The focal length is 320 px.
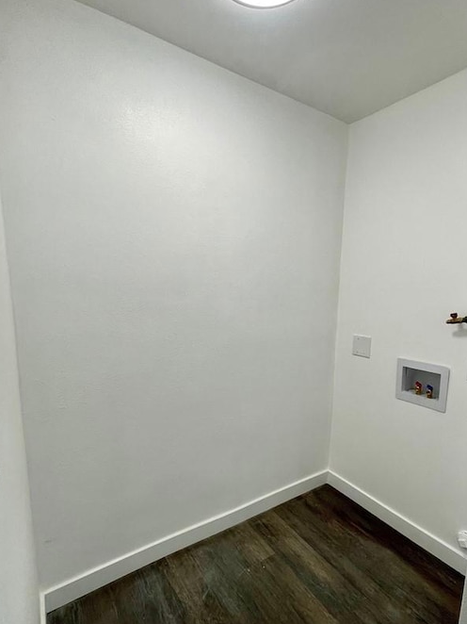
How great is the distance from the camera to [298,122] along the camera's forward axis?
1873 mm

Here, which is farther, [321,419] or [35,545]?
[321,419]

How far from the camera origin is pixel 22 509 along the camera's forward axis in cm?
89

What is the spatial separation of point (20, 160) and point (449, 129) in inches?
74.3

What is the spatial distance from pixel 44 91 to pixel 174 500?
186 cm

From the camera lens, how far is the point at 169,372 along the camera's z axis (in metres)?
1.57

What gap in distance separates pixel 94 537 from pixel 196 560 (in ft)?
1.76

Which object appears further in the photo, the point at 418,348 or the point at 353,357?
the point at 353,357

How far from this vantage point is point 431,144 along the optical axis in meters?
1.64

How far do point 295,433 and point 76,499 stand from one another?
49.8 inches

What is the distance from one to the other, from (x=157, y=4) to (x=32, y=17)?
1.46 feet

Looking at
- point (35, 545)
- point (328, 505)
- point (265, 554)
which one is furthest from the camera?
point (328, 505)

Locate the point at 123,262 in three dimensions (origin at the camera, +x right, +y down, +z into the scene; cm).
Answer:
(-47, -21, 144)

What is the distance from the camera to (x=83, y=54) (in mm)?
1336

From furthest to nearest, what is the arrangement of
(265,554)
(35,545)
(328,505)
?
(328,505) > (265,554) > (35,545)

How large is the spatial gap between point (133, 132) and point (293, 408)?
66.7 inches

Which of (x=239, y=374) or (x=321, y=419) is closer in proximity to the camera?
(x=239, y=374)

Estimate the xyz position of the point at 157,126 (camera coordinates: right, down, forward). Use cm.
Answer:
(-32, -80, 149)

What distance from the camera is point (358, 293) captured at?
79.0 inches

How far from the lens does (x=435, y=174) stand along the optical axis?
1.62 m

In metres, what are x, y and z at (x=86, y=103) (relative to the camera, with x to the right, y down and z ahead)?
(-0.57, -0.80, 1.34)

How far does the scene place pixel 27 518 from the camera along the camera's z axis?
3.38ft

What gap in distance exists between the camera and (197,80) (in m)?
1.57
